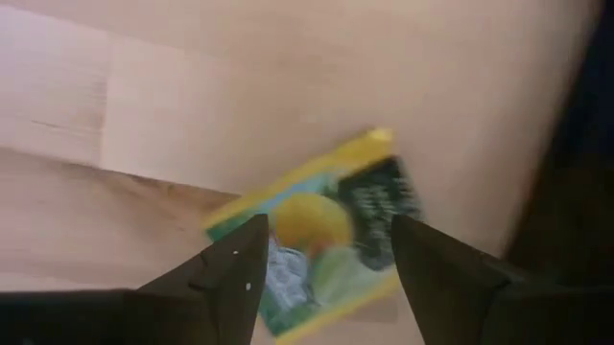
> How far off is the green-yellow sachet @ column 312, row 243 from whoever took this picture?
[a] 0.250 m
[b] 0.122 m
[b] 0.122 m
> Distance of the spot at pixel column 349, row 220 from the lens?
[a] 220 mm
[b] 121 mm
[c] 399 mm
[b] 121 mm
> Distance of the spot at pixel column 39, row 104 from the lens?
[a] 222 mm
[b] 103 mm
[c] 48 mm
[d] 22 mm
[b] 103 mm
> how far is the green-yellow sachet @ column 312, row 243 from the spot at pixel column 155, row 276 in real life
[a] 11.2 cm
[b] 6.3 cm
[b] 6.3 cm
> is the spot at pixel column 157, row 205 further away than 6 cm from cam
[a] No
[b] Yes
[b] Yes
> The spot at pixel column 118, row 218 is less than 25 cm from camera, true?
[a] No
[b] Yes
[b] Yes
